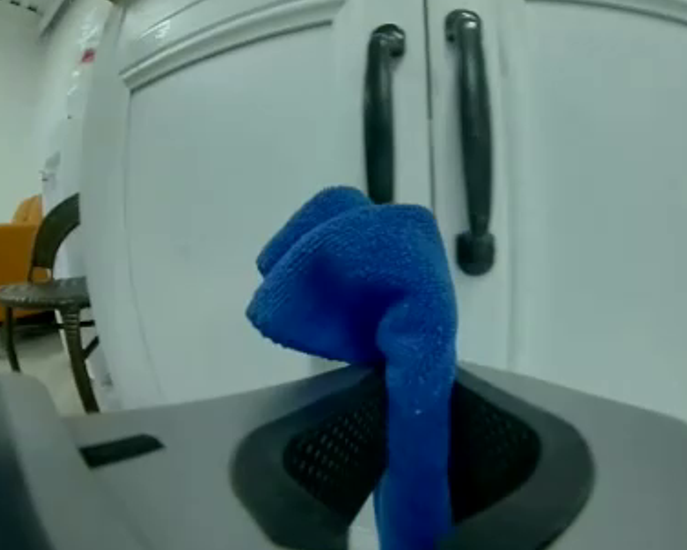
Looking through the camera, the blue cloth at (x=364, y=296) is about 9.2 cm away.
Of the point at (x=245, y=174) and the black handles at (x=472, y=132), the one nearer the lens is the black handles at (x=472, y=132).
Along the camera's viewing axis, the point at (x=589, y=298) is 10.0 cm out.
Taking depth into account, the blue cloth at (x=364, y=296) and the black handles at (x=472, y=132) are 7.9 cm apart.
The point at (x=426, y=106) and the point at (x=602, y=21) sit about 10.7 cm from each other.
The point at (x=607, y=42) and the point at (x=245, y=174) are 21.0 cm apart.
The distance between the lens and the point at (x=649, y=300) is 8.6 cm.
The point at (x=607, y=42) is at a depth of 6.3 cm.
